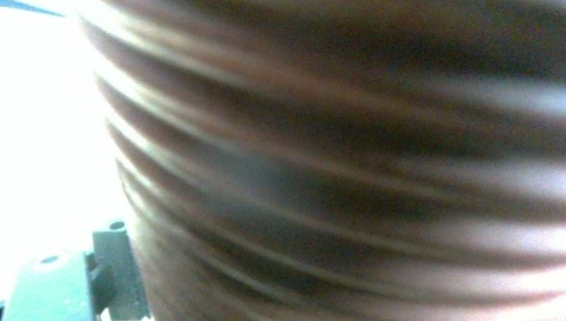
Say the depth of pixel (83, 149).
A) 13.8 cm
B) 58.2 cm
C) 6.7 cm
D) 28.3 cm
D
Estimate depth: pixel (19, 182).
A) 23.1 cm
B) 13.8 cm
A
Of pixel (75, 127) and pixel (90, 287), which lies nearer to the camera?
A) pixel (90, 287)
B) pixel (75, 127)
A
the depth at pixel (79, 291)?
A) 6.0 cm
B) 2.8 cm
A
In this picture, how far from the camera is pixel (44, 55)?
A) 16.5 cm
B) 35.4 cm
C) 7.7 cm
B
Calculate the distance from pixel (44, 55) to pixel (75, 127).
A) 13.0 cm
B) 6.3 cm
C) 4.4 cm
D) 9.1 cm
A
